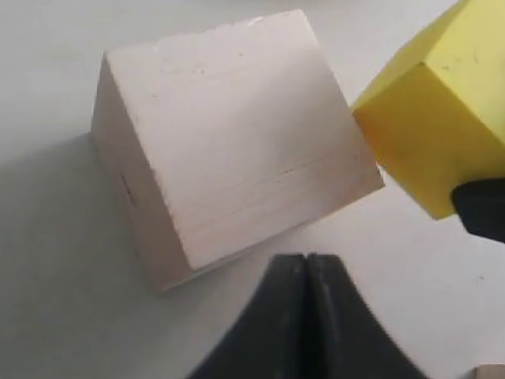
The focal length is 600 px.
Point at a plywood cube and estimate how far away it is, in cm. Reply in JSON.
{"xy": [229, 138], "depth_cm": 20.9}
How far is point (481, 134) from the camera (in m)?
0.196
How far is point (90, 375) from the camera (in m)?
0.241
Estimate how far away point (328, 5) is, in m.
0.348
